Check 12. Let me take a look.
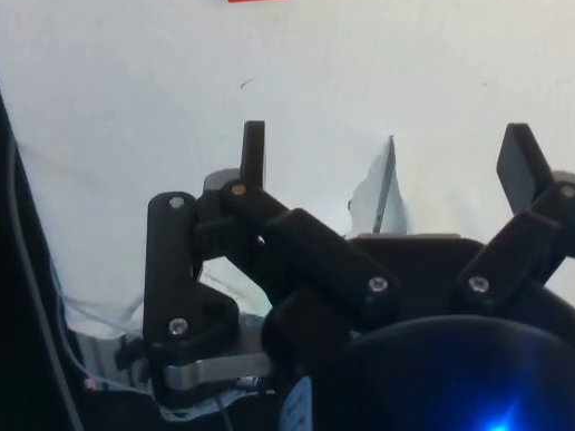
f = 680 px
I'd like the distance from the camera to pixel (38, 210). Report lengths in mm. Roughly 761 millimeters from the viewpoint.
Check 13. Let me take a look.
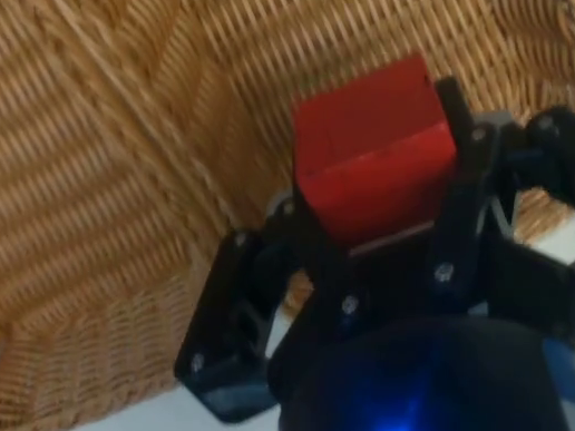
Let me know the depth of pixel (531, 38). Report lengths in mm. Estimated at 323 millimeters.
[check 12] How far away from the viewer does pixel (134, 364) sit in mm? Its depth is about 986 millimeters.
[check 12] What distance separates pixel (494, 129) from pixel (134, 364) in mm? approx 608 millimeters
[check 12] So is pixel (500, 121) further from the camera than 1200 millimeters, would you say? nope
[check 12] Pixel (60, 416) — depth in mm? Somewhere near 1024 millimeters.
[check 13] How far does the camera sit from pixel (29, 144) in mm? Approximately 359 millimeters.
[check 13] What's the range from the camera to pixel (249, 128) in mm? About 351 millimeters.
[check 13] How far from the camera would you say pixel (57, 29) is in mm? I'd estimate 269 millimeters.
